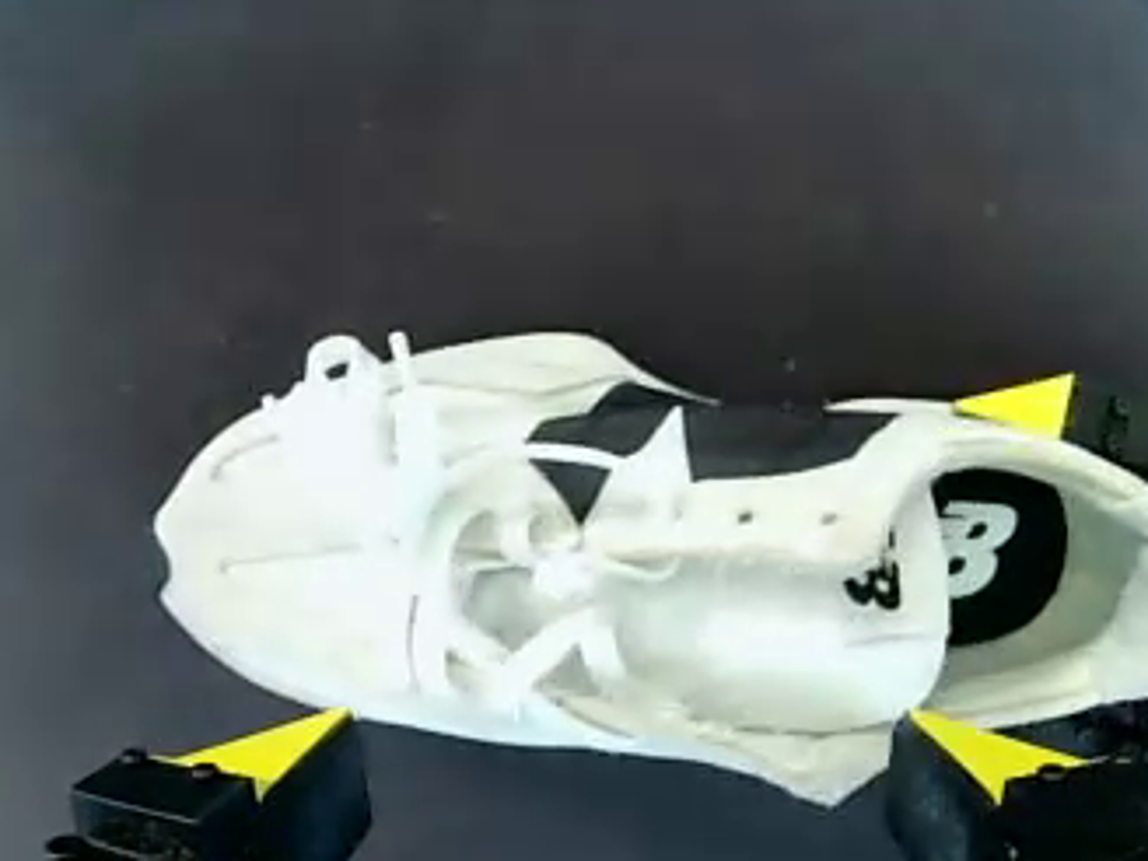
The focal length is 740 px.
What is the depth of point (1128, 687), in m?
0.143
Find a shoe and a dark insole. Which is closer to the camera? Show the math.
Shoe: at (677, 568), depth ≈ 14.7 cm
Dark insole: at (1006, 558), depth ≈ 20.3 cm
Comparison: 14.7 < 20.3
Closer to the camera: shoe
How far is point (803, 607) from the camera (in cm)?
14.6
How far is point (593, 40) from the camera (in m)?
0.226
